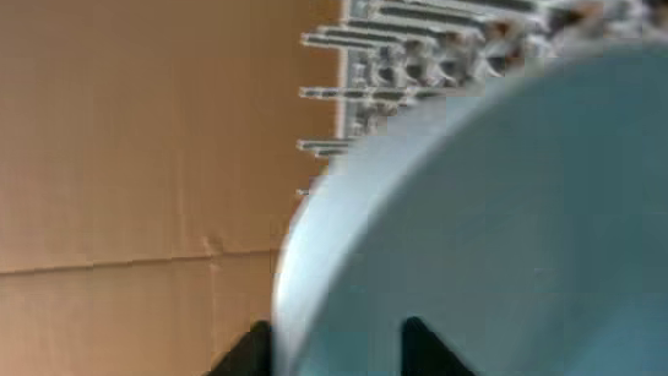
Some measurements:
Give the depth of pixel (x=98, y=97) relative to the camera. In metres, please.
around 0.462 metres
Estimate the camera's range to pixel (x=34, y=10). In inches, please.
around 17.0 inches
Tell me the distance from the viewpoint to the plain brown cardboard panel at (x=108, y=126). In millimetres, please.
around 472 millimetres
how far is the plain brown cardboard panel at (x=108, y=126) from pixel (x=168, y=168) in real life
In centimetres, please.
around 8.2 centimetres
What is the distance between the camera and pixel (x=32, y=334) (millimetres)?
around 498 millimetres
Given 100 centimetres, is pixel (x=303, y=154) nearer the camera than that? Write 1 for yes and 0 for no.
1
